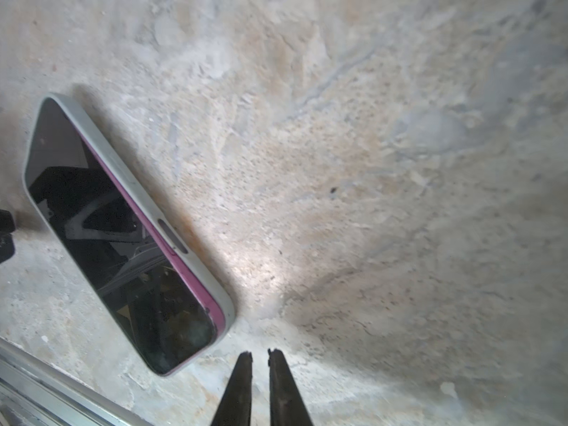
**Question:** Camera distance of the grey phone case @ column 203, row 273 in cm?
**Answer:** 11.5 cm from the camera.

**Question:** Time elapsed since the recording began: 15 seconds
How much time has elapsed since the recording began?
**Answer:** The elapsed time is 15 seconds.

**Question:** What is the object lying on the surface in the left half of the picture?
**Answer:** A smartphone in a case

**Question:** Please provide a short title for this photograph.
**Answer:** Smartphone on a Stone-Patterned Surface

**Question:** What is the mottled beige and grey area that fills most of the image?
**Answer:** It is a flat surface with a stone-like pattern.

